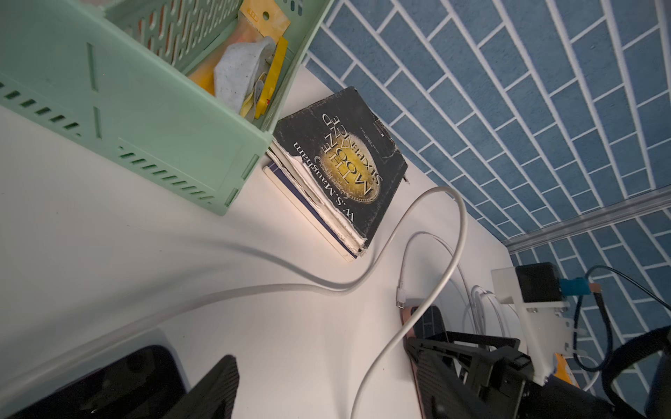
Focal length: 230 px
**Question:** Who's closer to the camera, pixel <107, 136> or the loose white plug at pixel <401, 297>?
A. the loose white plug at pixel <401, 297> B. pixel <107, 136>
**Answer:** B

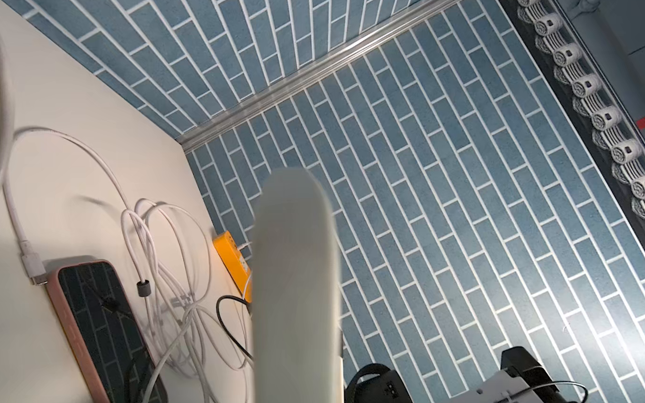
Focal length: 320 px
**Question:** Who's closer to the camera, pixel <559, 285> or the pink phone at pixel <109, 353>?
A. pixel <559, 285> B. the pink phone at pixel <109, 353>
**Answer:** B

